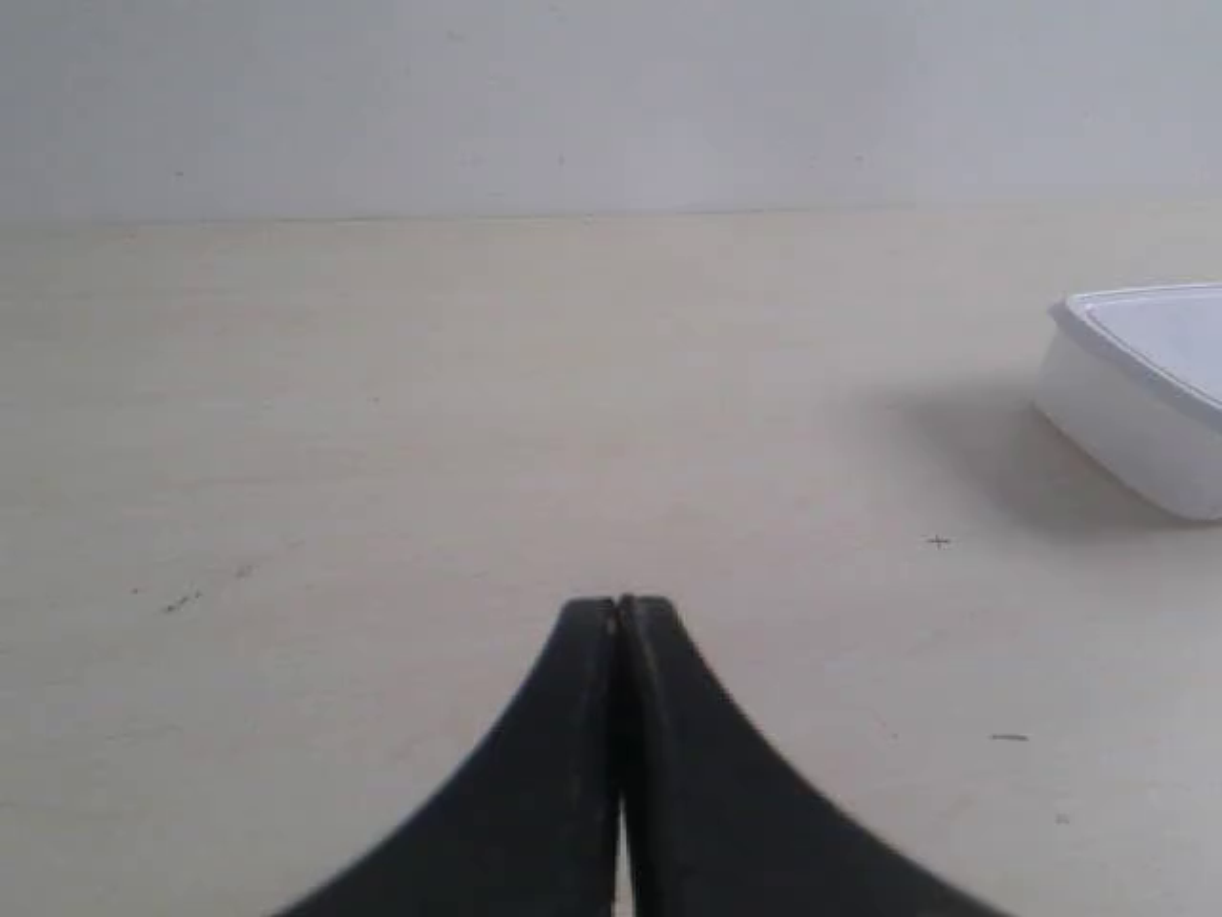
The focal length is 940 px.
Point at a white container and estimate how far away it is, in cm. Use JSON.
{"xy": [1146, 392], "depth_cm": 45.5}
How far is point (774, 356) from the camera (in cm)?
55.3
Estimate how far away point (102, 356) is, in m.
0.479
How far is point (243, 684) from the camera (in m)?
0.322
